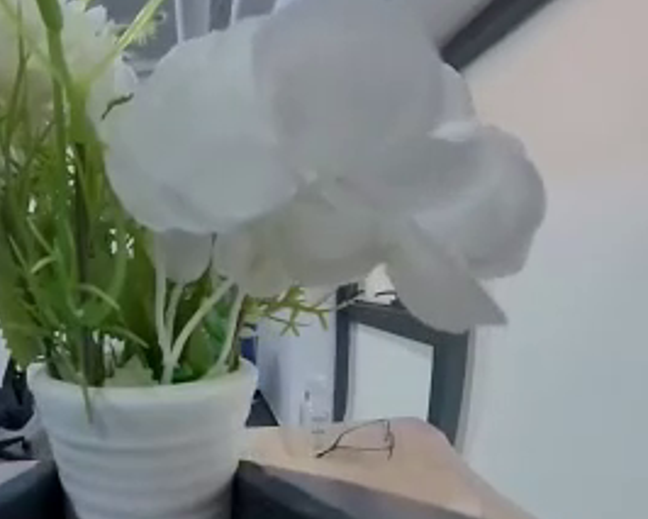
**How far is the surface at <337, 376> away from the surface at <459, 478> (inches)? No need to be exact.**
Just about 56 in.

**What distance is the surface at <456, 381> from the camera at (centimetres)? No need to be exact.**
Roughly 121 cm from the viewpoint.

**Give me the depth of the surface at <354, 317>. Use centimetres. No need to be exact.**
The camera is 197 cm from the surface at <354, 317>.

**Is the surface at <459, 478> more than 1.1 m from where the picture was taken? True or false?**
False

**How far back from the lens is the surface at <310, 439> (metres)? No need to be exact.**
That's 0.76 m.

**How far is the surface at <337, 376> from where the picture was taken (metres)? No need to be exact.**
Estimated at 2.04 m.

